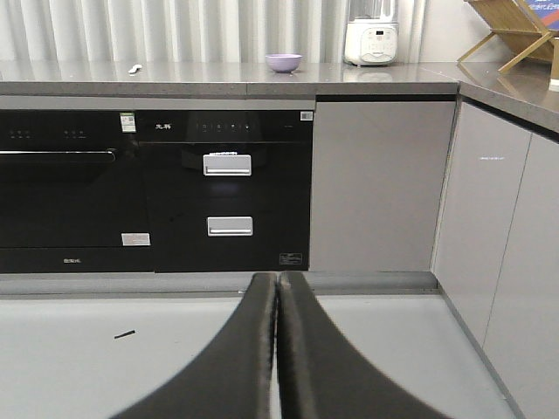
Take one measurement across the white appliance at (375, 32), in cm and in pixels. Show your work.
Real size ≈ 20.8 cm
Opposite edges: (346, 32), (397, 32)
Apparent size = 397 - 346 = 51 px
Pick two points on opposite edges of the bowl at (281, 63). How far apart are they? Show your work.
Real size ≈ 11.6 cm
Opposite edges: (266, 63), (299, 63)
Apparent size = 299 - 266 = 33 px
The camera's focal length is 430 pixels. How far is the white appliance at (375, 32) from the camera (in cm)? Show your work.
Depth = focal length * real size / apparent size = 430 * 20.8 / 51 = 175.4 cm
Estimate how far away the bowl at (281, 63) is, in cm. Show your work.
Depth = focal length * real size / apparent size = 430 * 11.6 / 33 = 151.2 cm
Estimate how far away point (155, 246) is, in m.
1.603
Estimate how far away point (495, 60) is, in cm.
194.0
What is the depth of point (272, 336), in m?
0.090
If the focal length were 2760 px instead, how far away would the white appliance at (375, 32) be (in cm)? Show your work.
Depth = focal length * real size / apparent size = 2760 * 20.8 / 51 = 1125.6 cm
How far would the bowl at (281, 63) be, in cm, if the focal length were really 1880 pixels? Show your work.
Depth = focal length * real size / apparent size = 1880 * 11.6 / 33 = 660.8 cm
